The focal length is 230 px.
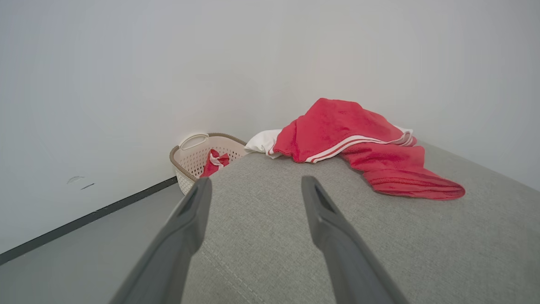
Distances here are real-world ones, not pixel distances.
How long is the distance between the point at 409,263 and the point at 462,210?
4.87 inches

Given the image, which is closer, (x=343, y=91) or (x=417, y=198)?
(x=417, y=198)

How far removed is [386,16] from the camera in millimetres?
585

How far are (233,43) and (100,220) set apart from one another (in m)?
0.656

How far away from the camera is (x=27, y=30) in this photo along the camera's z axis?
0.351 meters

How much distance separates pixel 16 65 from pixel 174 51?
31.4 centimetres

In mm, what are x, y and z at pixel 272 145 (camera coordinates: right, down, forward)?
(4, -9, 370)

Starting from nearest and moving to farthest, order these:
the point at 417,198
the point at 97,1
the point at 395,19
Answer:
1. the point at 417,198
2. the point at 97,1
3. the point at 395,19

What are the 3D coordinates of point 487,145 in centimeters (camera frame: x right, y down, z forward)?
(53.7, -1.7, 56.5)

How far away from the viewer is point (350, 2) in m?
0.621

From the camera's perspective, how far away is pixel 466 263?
23.6cm

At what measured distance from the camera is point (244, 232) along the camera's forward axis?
25.8 cm

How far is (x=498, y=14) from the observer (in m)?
0.462

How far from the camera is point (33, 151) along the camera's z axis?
43.6 centimetres

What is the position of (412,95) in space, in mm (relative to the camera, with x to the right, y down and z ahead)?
(385, -154, 623)

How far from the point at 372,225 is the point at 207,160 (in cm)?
63.9

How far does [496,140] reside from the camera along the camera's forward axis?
54.9 cm

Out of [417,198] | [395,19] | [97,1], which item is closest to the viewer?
[417,198]

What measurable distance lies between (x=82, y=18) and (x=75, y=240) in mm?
535

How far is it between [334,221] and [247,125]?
2.911 feet

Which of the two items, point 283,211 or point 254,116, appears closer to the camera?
point 283,211

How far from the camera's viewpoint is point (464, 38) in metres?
0.513

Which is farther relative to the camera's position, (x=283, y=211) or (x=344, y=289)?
(x=283, y=211)
